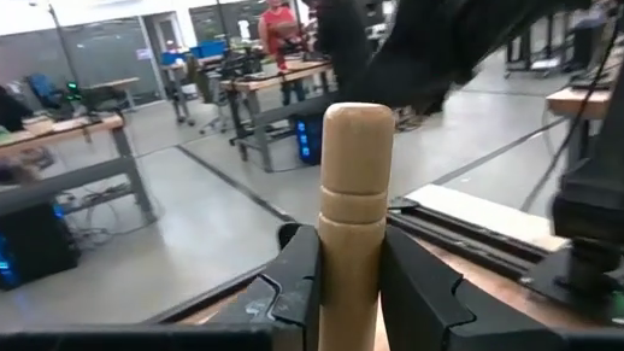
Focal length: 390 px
**How far into the scene is the spot at pixel (430, 65), counting from the camera in centimeters? Tell me briefly.**
It's about 24 centimetres away.

**Is the spot at pixel (294, 140) set back farther from the camera than the spot at pixel (498, 197)? Reply YES or NO.**
YES

**Pick the nearer of the spot at pixel (102, 65) and the spot at pixel (428, 50). Tell me briefly.**
That's the spot at pixel (428, 50).

**What's the spatial distance between the spot at pixel (294, 140) and the spot at pixel (428, 50) in centimeters? Tell me briefly.**
Looks like 370 centimetres.

